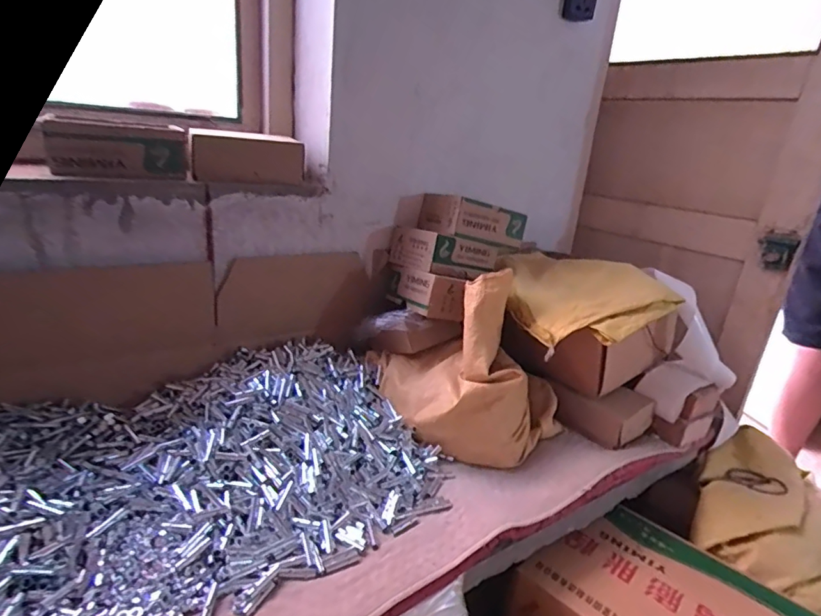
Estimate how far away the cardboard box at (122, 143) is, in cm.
66.8
